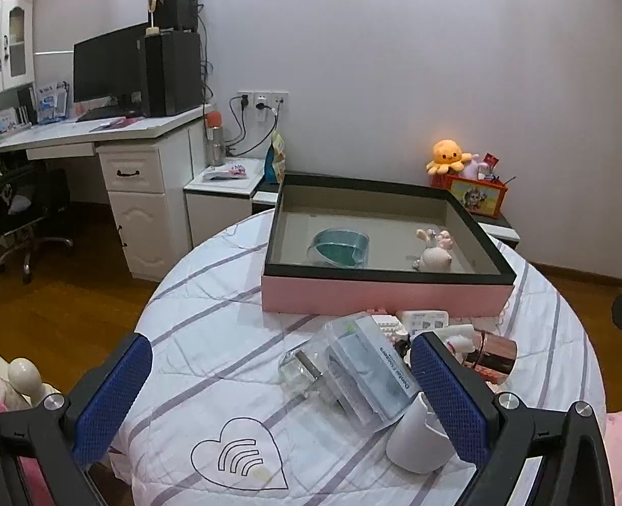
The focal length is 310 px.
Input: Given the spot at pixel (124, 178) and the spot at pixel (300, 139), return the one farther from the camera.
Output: The more distant is the spot at pixel (300, 139).
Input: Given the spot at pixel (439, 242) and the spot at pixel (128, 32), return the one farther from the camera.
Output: The more distant is the spot at pixel (128, 32).
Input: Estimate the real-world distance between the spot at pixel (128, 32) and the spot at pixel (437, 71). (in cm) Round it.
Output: Approximately 146 cm.
